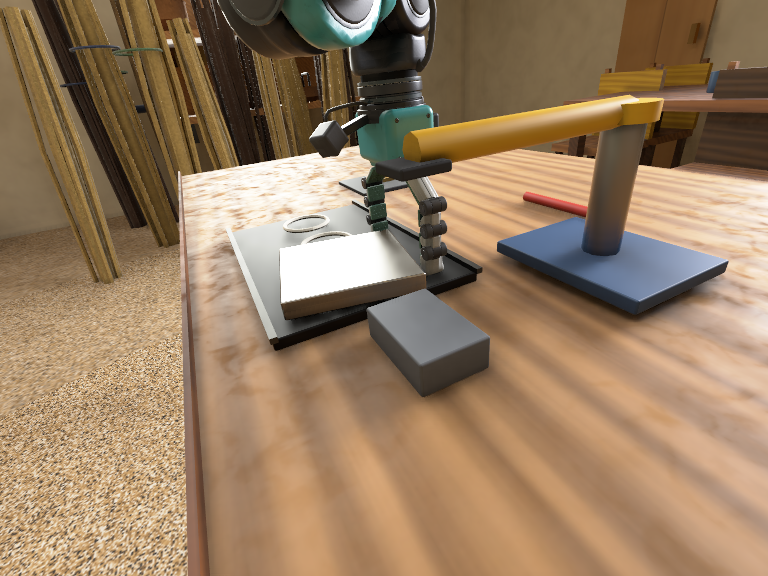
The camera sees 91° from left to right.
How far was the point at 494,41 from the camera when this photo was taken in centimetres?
473.3

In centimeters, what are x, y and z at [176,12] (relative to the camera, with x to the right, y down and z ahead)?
(-180.6, -239.8, 329.3)

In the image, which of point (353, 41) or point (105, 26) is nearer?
point (353, 41)

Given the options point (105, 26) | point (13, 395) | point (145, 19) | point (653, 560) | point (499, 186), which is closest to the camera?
point (653, 560)

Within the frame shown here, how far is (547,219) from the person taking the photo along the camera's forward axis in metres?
0.548

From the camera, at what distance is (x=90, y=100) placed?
10.470 ft

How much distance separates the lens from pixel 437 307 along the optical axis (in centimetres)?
31.3

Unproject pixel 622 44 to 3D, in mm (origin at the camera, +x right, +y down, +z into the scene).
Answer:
(2129, -2174, 3377)

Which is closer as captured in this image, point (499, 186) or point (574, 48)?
point (499, 186)

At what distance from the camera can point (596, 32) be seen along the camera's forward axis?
361.3 centimetres

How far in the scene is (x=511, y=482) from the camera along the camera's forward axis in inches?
8.13

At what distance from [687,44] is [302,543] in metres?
4.205

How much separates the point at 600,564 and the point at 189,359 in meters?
0.299

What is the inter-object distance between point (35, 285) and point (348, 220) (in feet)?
10.501

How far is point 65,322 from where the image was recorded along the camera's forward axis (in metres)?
2.162

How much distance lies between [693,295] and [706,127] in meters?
2.189

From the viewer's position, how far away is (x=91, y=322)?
6.994ft

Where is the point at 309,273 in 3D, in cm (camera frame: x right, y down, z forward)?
(-7.7, -1.5, 39.1)

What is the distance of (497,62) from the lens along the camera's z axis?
15.705 feet

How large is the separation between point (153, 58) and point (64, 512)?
261.9 centimetres

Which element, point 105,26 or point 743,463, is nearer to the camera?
point 743,463

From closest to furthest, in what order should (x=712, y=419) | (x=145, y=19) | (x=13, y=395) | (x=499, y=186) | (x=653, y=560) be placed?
(x=653, y=560)
(x=712, y=419)
(x=499, y=186)
(x=13, y=395)
(x=145, y=19)

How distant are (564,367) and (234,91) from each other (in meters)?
3.459
